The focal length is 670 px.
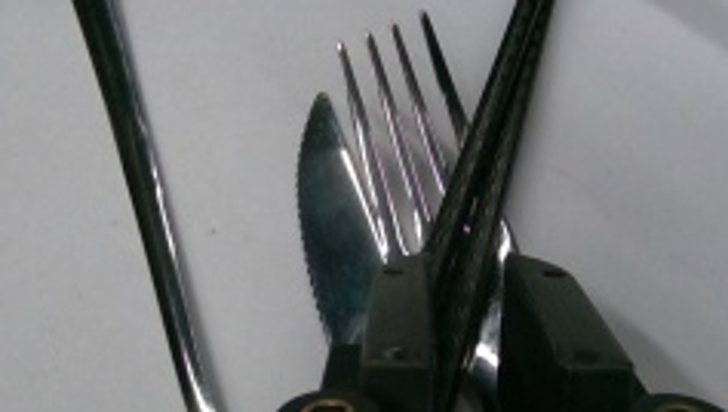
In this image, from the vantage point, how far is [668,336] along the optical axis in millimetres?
113

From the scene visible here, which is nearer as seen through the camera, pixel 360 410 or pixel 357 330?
pixel 360 410

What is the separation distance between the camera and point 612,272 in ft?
0.393

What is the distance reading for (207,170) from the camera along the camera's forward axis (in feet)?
0.479

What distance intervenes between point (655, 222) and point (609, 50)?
0.041 meters

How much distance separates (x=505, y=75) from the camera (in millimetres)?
141

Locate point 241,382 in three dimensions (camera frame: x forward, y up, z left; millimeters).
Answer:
(122, -33, 23)

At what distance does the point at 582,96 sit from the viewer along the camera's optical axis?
138 mm

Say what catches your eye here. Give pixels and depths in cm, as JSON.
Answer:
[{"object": "serrated knife", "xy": [324, 229], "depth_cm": 13.2}, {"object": "fork", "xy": [394, 152], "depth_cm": 13.9}]

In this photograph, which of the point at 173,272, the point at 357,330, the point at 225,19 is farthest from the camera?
the point at 225,19

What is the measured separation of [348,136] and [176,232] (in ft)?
0.134

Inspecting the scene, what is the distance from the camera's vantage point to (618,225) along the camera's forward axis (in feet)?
0.406

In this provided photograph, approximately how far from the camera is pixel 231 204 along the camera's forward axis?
0.141 metres

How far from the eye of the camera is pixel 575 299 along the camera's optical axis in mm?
82

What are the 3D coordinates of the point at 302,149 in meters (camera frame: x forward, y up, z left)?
(0.144, 0.012, 0.013)

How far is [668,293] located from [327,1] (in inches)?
3.97

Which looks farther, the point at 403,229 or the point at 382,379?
the point at 403,229

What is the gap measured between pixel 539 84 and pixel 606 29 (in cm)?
2.0
